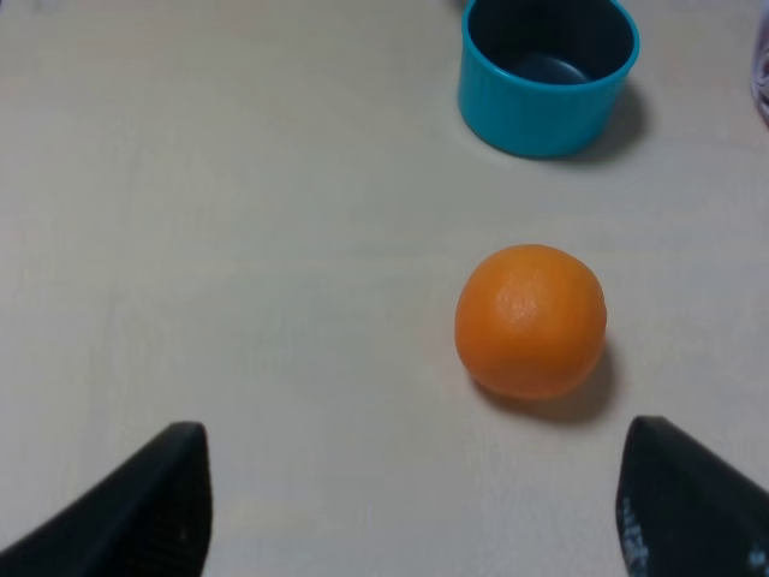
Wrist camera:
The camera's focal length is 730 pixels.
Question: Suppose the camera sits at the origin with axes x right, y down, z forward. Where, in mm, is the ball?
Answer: (69, 17, 344)

